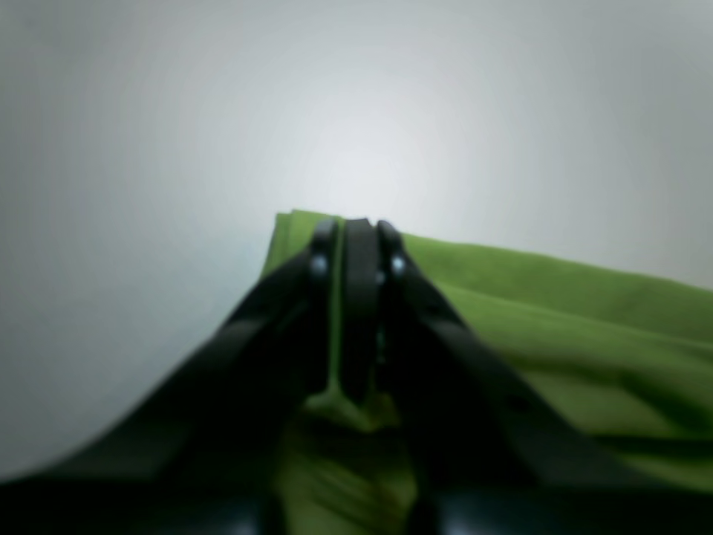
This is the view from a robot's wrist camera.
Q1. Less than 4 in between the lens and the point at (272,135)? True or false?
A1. False.

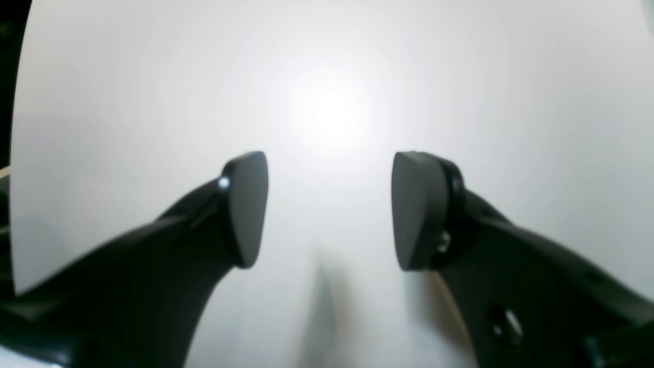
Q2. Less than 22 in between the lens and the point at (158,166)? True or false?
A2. True.

